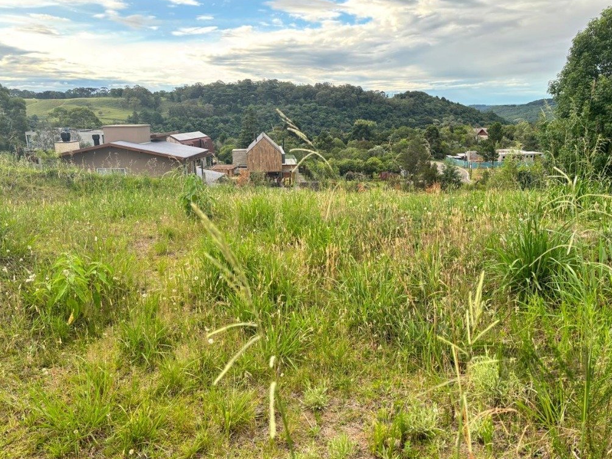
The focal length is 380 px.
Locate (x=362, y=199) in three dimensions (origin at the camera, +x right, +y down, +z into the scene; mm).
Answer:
(871, -458, 5865)

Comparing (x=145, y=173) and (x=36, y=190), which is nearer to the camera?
(x=36, y=190)

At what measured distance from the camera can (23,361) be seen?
2947mm

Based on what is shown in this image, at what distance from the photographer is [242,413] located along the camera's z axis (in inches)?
95.2

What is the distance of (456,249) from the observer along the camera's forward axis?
382 centimetres

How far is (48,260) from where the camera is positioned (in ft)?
13.5

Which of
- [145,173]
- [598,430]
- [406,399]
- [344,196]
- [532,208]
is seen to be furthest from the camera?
[145,173]

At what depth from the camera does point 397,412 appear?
245 centimetres

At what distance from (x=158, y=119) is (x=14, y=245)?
6433 centimetres

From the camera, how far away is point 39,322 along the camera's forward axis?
326 cm

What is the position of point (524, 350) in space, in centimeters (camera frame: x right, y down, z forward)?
(145, 81, 249)

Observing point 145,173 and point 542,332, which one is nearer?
point 542,332

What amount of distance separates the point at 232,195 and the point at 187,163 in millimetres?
3485

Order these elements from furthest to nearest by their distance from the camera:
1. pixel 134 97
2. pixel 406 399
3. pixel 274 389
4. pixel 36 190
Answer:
pixel 134 97, pixel 36 190, pixel 406 399, pixel 274 389

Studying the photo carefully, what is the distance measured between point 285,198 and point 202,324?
2741 mm

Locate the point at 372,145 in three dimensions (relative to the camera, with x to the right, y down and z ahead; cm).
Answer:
(426, -540, 2426)

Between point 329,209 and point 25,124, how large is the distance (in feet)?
191

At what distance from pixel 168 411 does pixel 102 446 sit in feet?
1.32

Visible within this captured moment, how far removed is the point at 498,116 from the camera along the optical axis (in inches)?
3013

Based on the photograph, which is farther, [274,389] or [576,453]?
[576,453]

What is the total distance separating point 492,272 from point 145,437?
10.0 ft

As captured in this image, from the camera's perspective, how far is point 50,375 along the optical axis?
282cm

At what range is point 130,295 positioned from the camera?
3655 mm
